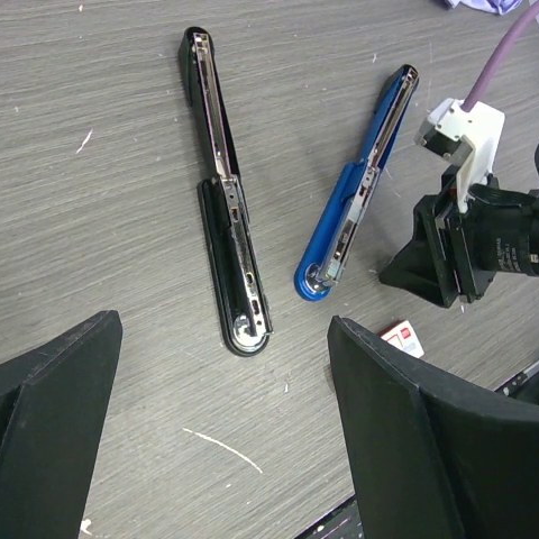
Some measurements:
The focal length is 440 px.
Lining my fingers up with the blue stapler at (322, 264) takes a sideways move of 86 mm right.
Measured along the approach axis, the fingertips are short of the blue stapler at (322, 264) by 176 mm.
